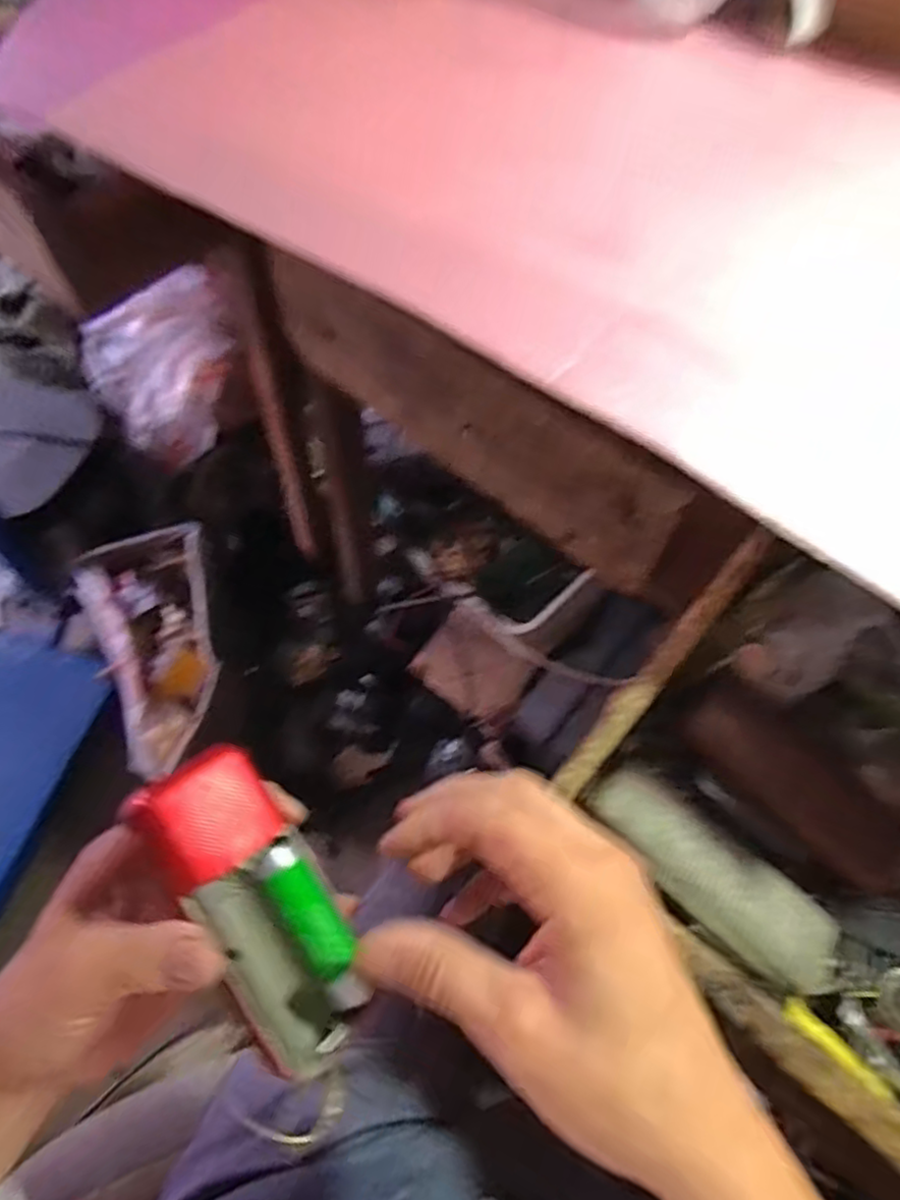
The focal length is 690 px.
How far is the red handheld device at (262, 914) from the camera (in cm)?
25.8
